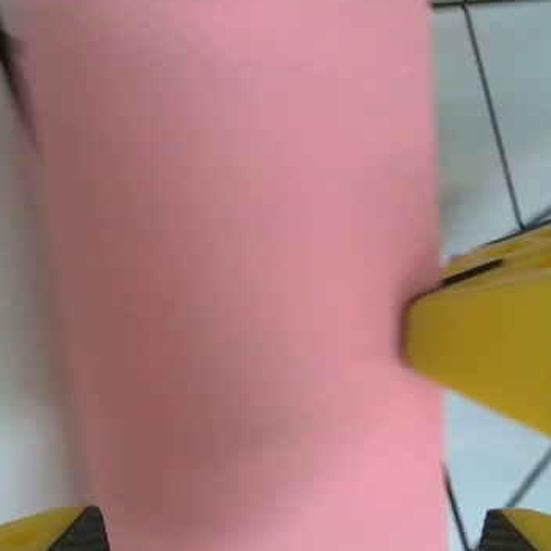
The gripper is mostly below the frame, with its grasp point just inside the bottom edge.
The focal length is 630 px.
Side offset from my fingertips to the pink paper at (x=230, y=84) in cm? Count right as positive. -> -1.1
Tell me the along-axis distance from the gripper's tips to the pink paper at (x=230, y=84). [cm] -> 4.8
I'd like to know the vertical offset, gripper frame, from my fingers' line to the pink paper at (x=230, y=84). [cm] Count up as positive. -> +5.9
